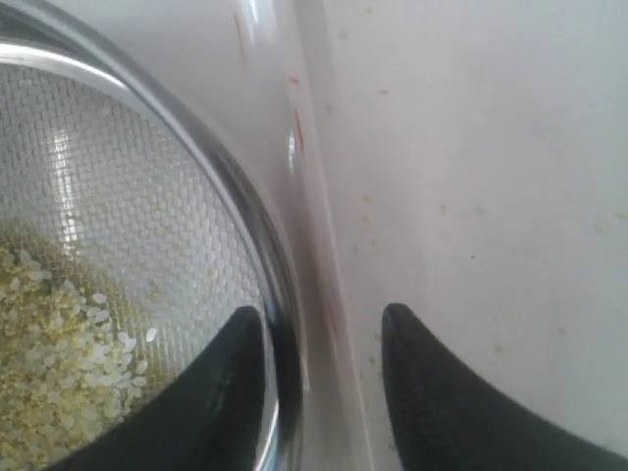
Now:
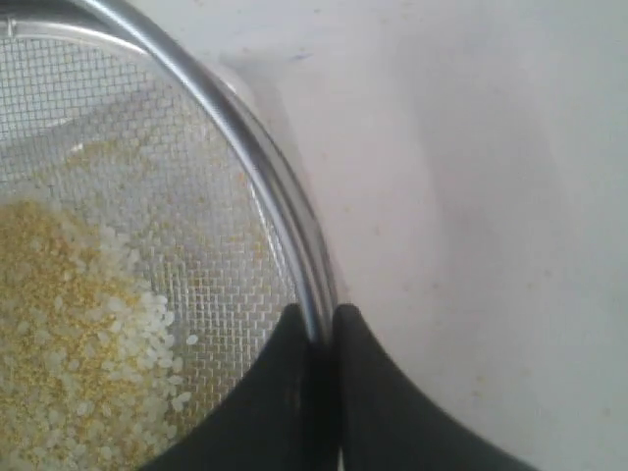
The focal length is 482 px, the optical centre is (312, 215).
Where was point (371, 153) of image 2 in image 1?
[411, 40]
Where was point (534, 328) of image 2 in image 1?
[574, 296]
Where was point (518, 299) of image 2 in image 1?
[563, 259]
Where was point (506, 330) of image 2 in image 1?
[540, 294]
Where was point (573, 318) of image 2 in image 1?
[624, 290]
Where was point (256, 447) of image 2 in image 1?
on the gripper
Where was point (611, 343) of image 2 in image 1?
out of view
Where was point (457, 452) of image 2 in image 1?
on the gripper
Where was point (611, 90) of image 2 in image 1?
out of view
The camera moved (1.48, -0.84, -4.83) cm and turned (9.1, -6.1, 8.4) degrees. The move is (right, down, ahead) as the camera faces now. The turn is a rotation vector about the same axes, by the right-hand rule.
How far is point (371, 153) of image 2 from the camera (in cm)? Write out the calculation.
Match in image 1: (411, 40)
Lens distortion: small
Without the rotation = (411, 40) rotated by (-9.1, 6.1, -8.4) degrees = (439, 103)
Shift in x = 439 − 371 = 68 px
Pixels from centre = 439 − 312 = 127 px
Depth = (focal length × move right − pixels from centre × move ahead) / shift = (482 × 1.48 − 127 × (-4.83)) / 68 = (713.36 − (-613.41)) / 68 = 1326.77 / 68 = 19.5 cm
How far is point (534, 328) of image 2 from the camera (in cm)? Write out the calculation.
Match in image 1: (574, 296)
Lens distortion: small
Without the rotation = (574, 296) rotated by (-9.1, 6.1, -8.4) degrees = (672, 338)
Shift in x = 672 − 534 = 138 px
Pixels from centre = 672 − 312 = 360 px
Depth = (focal length × move right − pixels from centre × move ahead) / shift = (482 × 1.48 − 360 × (-4.83)) / 138 = (713.36 − (-1738.8)) / 138 = 2452.16 / 138 = 17.8 cm
